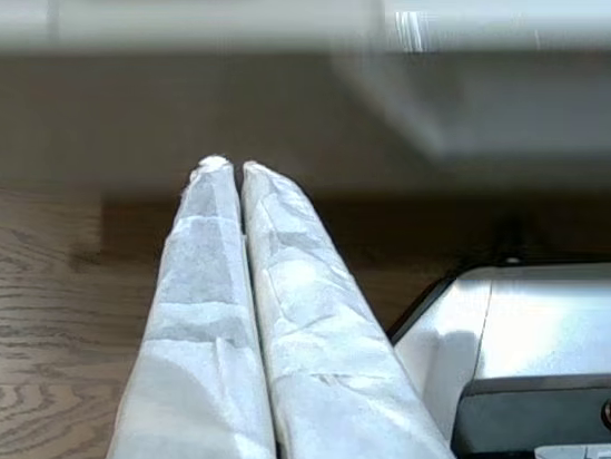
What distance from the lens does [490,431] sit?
0.620 meters

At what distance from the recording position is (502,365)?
629 millimetres

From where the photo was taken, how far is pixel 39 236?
0.845 m

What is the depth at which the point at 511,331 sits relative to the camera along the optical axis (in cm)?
63.6

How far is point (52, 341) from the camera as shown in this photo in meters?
0.821

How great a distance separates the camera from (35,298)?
2.716 feet

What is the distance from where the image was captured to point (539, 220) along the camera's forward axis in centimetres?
87.8

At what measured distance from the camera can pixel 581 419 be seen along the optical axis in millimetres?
632

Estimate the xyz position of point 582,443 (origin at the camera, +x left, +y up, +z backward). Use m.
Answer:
(-0.217, -0.172, -0.630)

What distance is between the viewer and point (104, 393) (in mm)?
816
